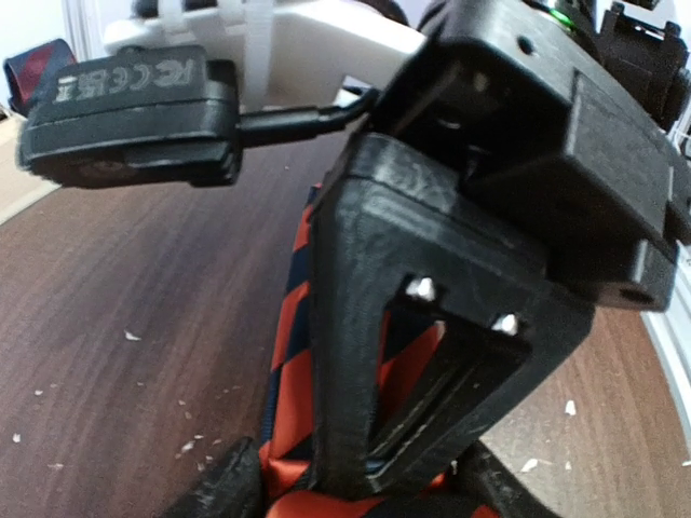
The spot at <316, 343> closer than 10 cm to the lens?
Yep.
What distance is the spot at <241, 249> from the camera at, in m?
Its depth is about 0.173 m.
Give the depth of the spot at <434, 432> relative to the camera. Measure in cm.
The depth is 7.7 cm.
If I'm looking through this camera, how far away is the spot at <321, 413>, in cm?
7.0 cm, roughly.
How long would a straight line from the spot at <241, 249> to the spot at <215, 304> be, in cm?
Roughly 3.7 cm in a straight line.
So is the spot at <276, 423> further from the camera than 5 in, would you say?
Nope.
